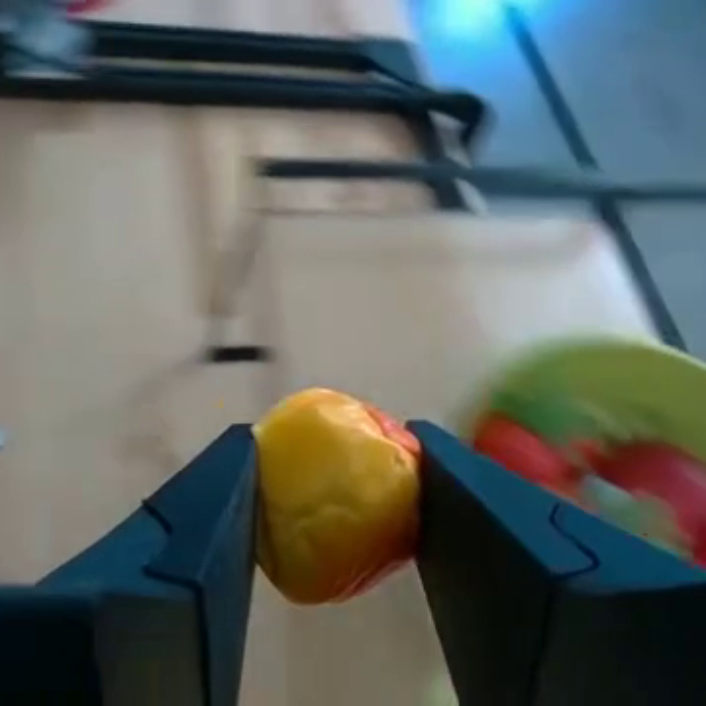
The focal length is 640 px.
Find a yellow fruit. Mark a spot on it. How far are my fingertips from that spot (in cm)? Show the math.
Where the fingertips would meet: pixel (345, 461), depth ~ 10.9 cm
Yellow fruit: pixel (336, 452), depth ~ 9.5 cm
Forward = object depth - fingertip depth = 9.5 - 10.9 = -1.4 cm
Right of the fingertips ~ -0.3 cm
Down from the fingertips ~ -0.4 cm
Total distance = sqrt(forward**2 + right**2 + down**2) = sqrt((-1.4)**2 + (-0.3)**2 + (-0.4)**2) = 1.5 cm
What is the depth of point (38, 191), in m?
0.455
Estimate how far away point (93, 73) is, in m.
0.494
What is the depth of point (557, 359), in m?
0.213
